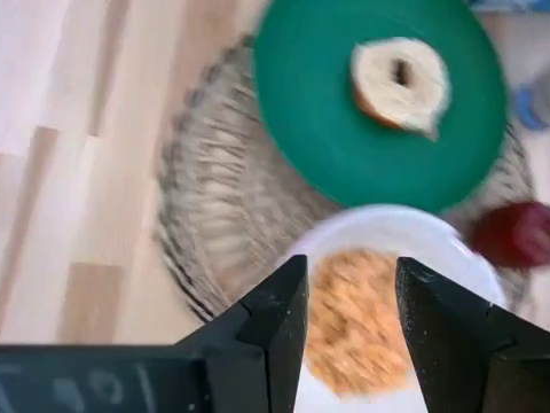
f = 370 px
Which half of the photo should I crop off to keep the bagel, left or right?
left
If the bagel were pushed directly away from the centre of the photo, which way would it move in the image, left or right?
right
After a vertical flip of this frame, where would the green plate at [371, 164] appear: left or right?
right
